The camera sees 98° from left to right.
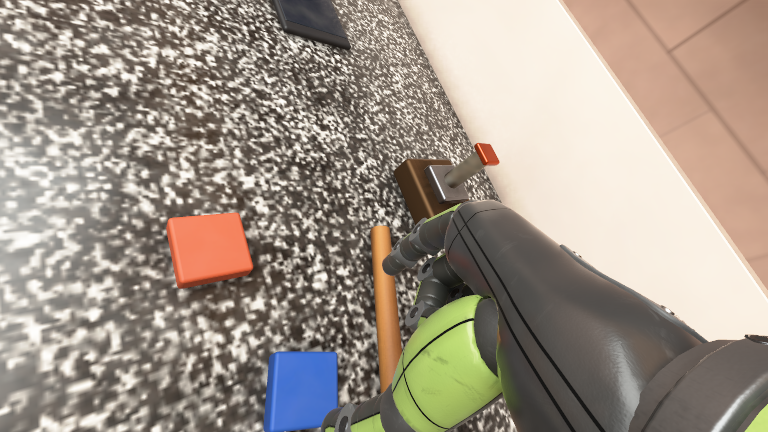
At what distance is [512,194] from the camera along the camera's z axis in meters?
0.558

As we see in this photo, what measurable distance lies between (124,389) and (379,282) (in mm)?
203

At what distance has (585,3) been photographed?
833 millimetres

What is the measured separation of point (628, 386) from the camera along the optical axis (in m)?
0.060

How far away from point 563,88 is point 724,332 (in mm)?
356

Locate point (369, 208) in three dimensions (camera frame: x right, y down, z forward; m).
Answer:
(-0.017, -0.009, 0.394)

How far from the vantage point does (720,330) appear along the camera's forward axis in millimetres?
384

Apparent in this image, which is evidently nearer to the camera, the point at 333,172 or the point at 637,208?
the point at 333,172

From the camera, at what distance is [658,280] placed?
0.423 m

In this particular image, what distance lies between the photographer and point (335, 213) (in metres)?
0.362

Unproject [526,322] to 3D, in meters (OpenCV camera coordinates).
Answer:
(0.034, 0.025, 0.079)

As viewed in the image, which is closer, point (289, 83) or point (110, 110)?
point (110, 110)

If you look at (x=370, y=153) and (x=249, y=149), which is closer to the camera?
(x=249, y=149)

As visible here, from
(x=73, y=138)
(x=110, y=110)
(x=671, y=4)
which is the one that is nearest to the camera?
(x=73, y=138)

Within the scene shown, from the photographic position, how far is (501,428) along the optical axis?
35.8 cm

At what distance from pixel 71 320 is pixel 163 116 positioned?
0.180m

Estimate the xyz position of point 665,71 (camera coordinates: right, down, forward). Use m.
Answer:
(0.613, -0.315, 0.732)

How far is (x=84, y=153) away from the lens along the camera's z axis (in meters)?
0.252

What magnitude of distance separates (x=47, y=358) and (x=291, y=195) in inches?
8.08

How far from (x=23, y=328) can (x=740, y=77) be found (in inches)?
41.80

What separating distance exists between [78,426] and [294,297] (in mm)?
149

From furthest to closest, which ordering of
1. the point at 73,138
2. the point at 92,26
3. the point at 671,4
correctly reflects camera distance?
1. the point at 671,4
2. the point at 92,26
3. the point at 73,138

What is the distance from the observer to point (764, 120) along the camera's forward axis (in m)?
0.632
